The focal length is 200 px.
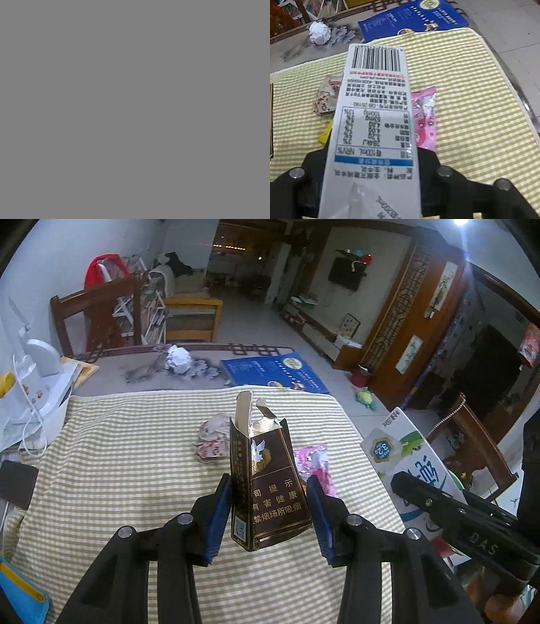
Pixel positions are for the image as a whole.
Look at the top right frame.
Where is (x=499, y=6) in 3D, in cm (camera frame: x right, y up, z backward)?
(104.1, 101.1, -175.7)

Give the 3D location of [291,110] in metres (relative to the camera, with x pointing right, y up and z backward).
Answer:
(-0.241, -0.007, -0.387)

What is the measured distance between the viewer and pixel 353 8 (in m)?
0.611

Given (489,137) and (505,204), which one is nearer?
(505,204)

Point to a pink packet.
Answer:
(425, 112)

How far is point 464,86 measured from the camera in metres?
0.355

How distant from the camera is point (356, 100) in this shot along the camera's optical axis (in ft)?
0.319

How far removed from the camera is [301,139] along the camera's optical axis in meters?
0.342

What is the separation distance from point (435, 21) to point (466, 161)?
351mm

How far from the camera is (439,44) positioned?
41.9cm

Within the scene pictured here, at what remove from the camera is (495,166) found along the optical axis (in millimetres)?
270

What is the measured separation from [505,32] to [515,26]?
16.8cm

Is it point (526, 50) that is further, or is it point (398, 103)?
point (526, 50)

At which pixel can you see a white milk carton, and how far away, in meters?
(374, 136), 0.088 meters

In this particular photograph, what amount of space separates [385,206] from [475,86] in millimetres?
321

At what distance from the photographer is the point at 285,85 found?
437mm

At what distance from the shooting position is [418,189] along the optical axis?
7.7 cm

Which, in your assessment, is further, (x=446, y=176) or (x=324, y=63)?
(x=324, y=63)

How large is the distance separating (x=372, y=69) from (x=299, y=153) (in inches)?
11.49
